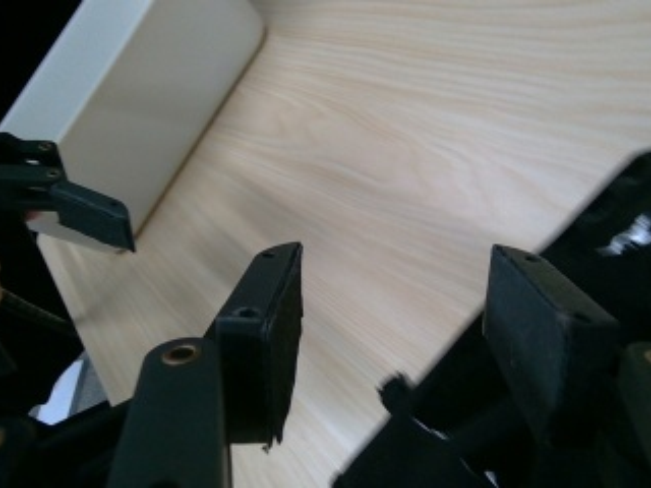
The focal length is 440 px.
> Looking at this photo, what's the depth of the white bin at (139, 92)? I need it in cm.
approx. 34.8 cm
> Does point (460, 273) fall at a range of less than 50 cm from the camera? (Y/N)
Y
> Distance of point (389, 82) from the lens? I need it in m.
approx. 0.281 m
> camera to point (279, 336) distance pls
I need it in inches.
approx. 3.0 in
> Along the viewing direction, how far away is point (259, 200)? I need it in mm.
approx. 319 mm
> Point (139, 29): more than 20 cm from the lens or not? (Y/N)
Y
